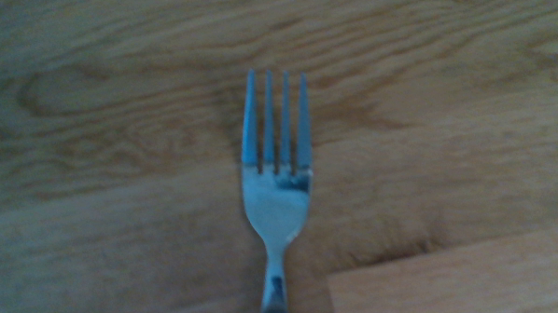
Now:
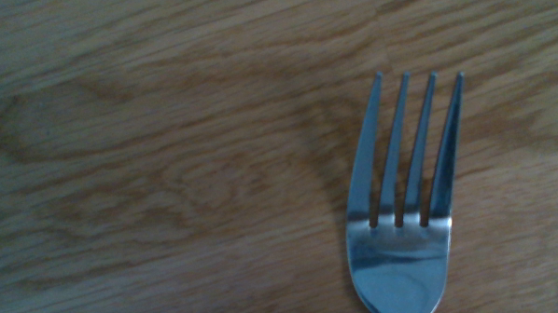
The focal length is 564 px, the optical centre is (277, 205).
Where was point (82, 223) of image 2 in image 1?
[73, 159]
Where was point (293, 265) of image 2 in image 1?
[207, 196]
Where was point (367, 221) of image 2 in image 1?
[256, 169]
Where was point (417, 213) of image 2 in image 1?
[288, 166]
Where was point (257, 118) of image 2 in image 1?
[189, 96]
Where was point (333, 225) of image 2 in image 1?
[235, 171]
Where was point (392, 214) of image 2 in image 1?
[272, 166]
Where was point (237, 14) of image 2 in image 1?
[180, 25]
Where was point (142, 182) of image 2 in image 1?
[112, 135]
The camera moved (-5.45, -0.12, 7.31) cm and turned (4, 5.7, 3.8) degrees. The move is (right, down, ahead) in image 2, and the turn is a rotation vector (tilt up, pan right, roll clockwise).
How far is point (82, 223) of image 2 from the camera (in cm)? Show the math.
Same point in image 1: (73, 159)
Lens distortion: small
Without the rotation = (73, 159) rotated by (-4, -5.7, -3.8) degrees = (6, 213)
Shift in x = 6 − 82 = -76 px
Pixels from centre = 6 − 277 = -271 px
Depth = (focal length × move right − pixels from centre × move ahead) ÷ shift = (564 × (-5.45) − (-271) × 7.31) ÷ (-76) = (-3073.8 − (-1981.01)) ÷ (-76) = -1092.79 ÷ (-76) = 14.4 cm
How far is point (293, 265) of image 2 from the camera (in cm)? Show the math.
Same point in image 1: (207, 196)
Lens distortion: small
Without the rotation = (207, 196) rotated by (-4, -5.7, -3.8) degrees = (150, 242)
Shift in x = 150 − 293 = -143 px
Pixels from centre = 150 − 277 = -127 px
Depth = (focal length × move right − pixels from centre × move ahead) ÷ shift = (564 × (-5.45) − (-127) × 7.31) ÷ (-143) = (-3073.8 − (-928.37)) ÷ (-143) = -2145.43 ÷ (-143) = 15.0 cm
